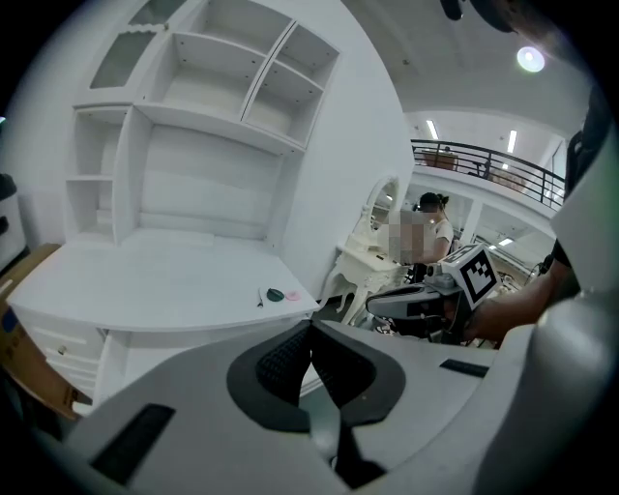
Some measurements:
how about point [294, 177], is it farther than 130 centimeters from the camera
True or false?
False.

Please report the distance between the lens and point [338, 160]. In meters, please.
Roughly 0.953 meters.

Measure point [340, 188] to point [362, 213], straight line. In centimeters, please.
Roughly 39.7 centimeters.

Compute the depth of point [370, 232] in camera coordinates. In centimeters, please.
Roughly 147.5 centimeters.

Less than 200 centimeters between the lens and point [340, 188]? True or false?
True.

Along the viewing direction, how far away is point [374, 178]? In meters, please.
Roughly 1.236 meters.

